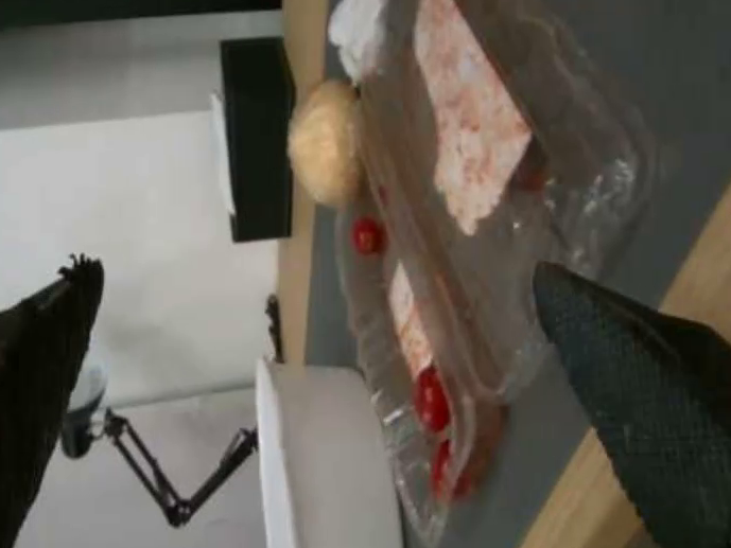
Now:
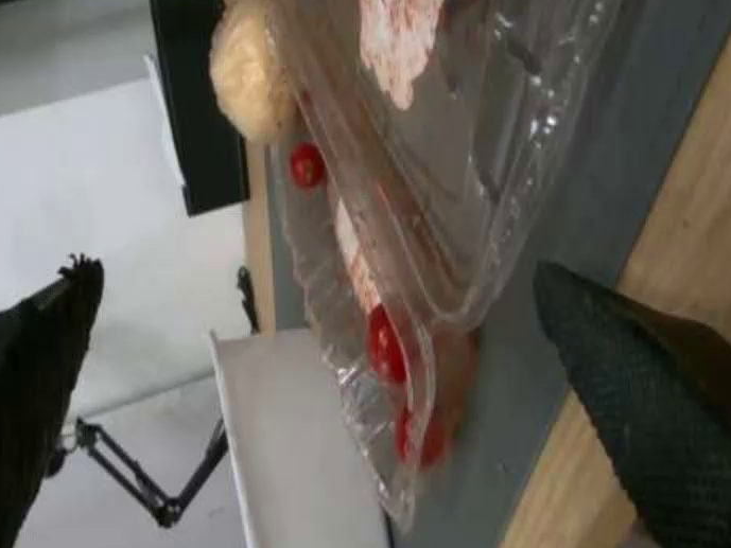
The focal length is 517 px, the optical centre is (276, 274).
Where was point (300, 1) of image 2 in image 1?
[382, 114]
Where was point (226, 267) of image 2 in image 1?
[257, 293]
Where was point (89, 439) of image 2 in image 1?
[116, 430]
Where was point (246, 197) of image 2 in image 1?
[287, 235]
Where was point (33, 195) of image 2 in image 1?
[93, 198]
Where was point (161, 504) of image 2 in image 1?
[173, 503]
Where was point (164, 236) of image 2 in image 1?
[206, 255]
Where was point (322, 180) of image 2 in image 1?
[379, 251]
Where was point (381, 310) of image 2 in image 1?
[430, 372]
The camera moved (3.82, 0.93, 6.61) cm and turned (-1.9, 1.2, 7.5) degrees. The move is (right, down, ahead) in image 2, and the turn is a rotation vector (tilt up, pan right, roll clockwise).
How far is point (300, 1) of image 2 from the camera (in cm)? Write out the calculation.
In image 1: (382, 114)
Lens distortion: small, but non-square pixels can throw off triangulation
Depth by eye: about 26.6 cm
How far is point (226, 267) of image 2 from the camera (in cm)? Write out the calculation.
In image 1: (257, 293)
Lens distortion: small
With the camera's turn undone = (257, 293) rotated by (1.9, -1.2, -7.5) degrees = (248, 279)
Disparity in x = 248 - 226 = 22 px
Pixels from centre = 248 - 276 = -28 px
Depth = (focal length * move right - pixels from centre * move ahead) / disparity = (517 * 3.82 - (-28) * 6.61) / 22 = (1974.94 - (-185.08)) / 22 = 2160.02 / 22 = 98.2 cm
